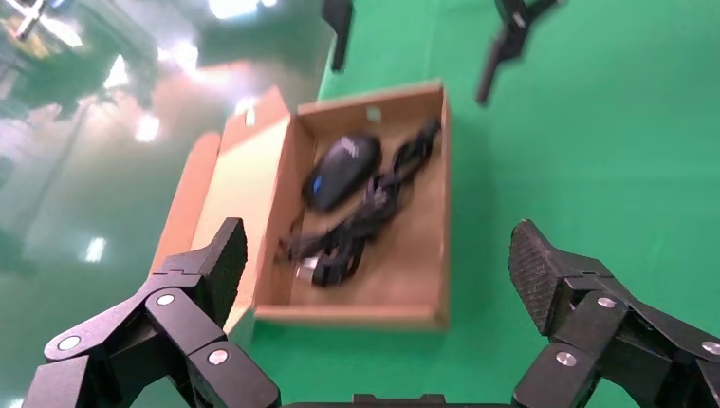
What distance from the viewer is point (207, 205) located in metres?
0.543

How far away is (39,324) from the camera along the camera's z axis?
22.93 inches

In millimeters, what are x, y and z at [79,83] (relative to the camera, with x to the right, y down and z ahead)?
(-597, -257, 864)

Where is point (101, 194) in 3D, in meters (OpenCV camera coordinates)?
(-0.421, -0.015, 0.660)

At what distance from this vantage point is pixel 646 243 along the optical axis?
333 millimetres

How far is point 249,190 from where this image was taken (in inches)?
19.80

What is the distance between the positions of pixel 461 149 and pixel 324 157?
0.148 m

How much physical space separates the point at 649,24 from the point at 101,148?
0.808m

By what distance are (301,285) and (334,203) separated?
9.4cm

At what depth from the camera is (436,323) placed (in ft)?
1.138

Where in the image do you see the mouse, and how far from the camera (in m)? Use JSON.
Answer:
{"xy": [341, 168], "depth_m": 0.444}

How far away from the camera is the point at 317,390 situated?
1.253 ft

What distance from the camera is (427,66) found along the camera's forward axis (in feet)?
1.645

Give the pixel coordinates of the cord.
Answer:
[367, 220]

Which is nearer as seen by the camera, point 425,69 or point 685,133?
point 685,133

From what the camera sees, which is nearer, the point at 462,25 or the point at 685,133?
the point at 685,133

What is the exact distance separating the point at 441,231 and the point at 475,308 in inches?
2.88

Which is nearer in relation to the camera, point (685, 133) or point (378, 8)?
point (685, 133)

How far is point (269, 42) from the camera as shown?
65.5 centimetres

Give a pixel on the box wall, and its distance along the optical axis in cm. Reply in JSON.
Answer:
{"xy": [367, 312], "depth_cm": 35.1}
